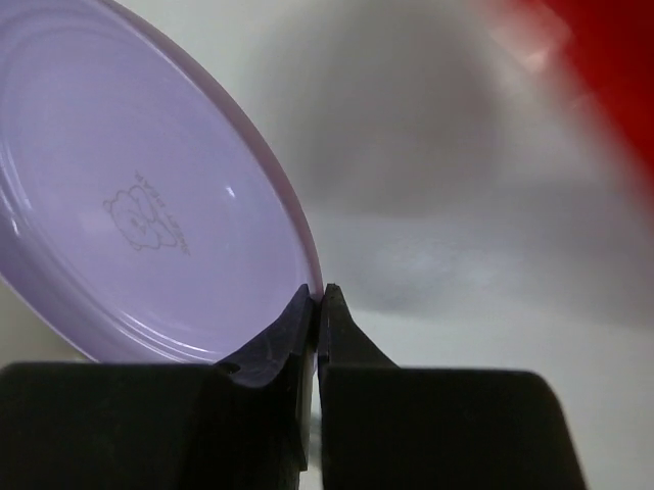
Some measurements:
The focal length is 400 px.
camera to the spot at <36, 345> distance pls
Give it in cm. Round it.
It's about 64 centimeters away.

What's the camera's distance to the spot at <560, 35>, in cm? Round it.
It's about 17 centimeters away.

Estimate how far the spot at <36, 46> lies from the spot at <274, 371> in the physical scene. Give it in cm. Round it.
Just about 15 centimeters.

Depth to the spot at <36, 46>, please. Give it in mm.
The spot at <36, 46> sits about 137 millimeters away.

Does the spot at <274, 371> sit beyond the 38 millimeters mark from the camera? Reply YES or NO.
YES.

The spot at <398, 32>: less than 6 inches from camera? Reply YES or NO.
NO.

